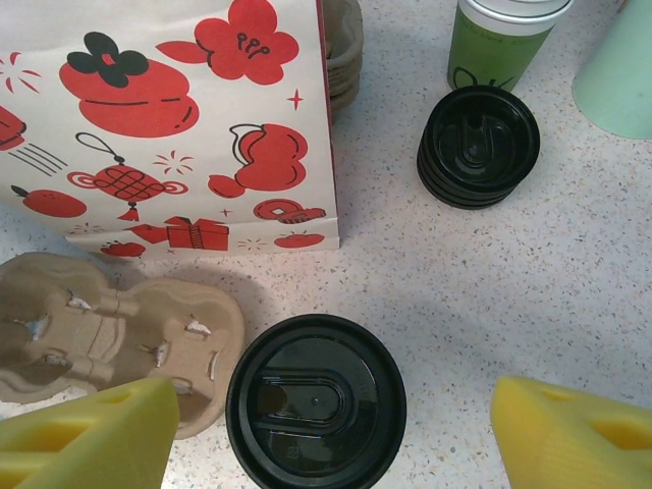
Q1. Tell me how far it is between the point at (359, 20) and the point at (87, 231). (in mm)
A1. Around 272 millimeters, point to point.

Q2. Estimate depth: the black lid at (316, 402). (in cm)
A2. The depth is 18.9 centimeters.

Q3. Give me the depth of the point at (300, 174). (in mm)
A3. It's roughly 238 millimeters from the lens.

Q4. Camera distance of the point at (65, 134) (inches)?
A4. About 7.7 inches.

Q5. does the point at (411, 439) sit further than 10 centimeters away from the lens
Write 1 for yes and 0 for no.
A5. 1

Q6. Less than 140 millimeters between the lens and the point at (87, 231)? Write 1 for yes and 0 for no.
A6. 0

